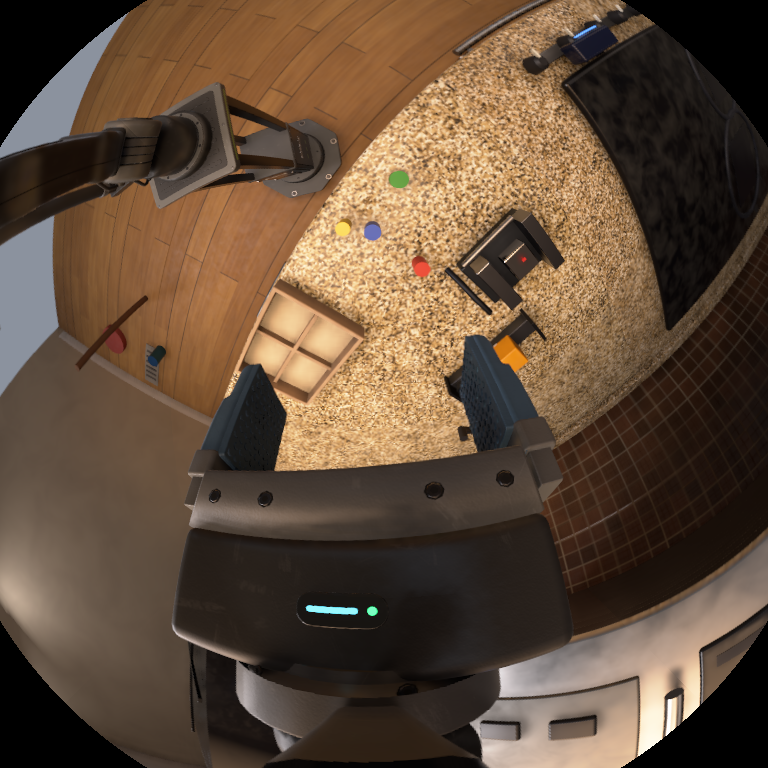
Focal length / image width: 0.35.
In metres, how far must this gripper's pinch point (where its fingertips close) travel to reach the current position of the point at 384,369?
0.468

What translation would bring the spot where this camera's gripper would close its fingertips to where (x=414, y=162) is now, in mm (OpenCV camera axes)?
(55, -333, 183)

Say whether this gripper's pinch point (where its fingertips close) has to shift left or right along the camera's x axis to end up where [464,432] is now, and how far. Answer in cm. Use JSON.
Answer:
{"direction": "right", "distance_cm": 14.8}

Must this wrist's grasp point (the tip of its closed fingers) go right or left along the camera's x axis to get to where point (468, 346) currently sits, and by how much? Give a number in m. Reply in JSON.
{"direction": "right", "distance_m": 0.045}

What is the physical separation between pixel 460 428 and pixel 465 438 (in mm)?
20

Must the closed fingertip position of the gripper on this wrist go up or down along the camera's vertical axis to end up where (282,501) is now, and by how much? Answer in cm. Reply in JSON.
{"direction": "down", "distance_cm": 3.2}

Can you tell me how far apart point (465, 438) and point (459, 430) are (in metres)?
0.018

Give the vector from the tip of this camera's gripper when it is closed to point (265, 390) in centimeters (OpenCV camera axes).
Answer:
(-4.8, 0.6, -0.9)

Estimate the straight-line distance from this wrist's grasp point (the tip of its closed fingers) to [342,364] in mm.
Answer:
413

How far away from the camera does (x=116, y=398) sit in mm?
1490

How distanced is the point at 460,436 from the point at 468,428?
0.095 feet

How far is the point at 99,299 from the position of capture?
3.830 ft

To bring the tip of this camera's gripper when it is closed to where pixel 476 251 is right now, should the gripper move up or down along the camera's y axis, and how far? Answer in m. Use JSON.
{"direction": "up", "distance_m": 0.201}

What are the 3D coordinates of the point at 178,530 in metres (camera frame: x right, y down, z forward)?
(-1.468, 1.047, 1.351)

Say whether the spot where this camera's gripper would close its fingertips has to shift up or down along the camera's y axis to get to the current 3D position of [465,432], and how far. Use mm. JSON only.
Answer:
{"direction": "down", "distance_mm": 86}

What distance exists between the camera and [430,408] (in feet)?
2.281

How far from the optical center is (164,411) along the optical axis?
5.871 ft

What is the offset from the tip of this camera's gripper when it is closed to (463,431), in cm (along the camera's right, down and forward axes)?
(14.7, 8.5, 32.3)

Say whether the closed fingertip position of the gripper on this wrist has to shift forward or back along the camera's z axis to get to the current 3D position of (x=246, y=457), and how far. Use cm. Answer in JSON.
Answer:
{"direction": "back", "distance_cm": 3.5}

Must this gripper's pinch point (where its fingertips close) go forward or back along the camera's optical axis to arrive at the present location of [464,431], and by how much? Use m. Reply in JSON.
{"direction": "forward", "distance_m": 0.322}
